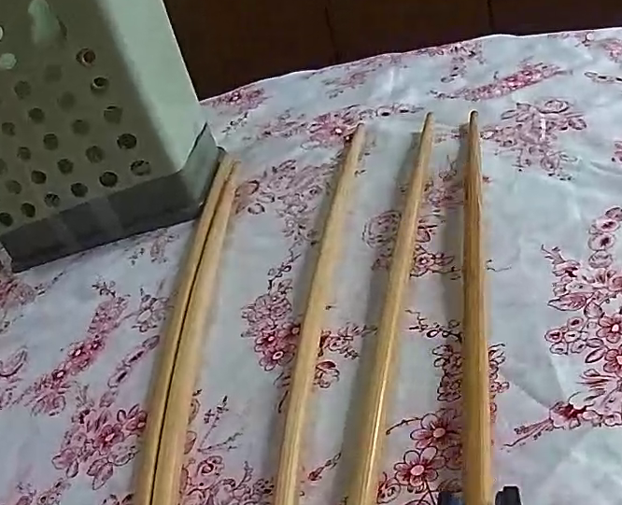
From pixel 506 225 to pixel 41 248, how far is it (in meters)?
0.231

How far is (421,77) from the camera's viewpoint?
309mm

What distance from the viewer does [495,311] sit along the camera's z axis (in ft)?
0.537

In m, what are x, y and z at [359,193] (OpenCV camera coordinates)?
(0.019, -0.024, 0.234)

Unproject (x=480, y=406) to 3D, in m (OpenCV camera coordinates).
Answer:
(0.042, 0.039, 0.137)

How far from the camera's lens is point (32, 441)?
188 millimetres

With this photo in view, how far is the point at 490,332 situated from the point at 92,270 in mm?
189

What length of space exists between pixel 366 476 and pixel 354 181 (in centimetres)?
13.9

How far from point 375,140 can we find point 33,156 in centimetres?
16.2

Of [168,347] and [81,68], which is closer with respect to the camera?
[168,347]

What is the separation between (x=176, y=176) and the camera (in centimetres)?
25.4

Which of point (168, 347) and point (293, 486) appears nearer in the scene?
point (293, 486)

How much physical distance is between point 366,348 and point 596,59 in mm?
230

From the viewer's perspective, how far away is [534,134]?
236 mm

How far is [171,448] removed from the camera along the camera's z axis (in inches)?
6.22

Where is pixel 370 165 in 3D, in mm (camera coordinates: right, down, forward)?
(24, -38, 249)

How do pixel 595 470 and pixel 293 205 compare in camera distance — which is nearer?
pixel 595 470

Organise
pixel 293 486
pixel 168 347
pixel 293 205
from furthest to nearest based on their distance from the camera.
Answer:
1. pixel 293 205
2. pixel 168 347
3. pixel 293 486

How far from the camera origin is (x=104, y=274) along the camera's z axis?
0.254m

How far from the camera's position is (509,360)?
0.486 ft

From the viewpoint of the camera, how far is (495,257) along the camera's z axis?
18.3cm

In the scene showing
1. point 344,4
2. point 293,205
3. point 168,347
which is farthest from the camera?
point 344,4

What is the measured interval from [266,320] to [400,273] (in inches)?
1.87
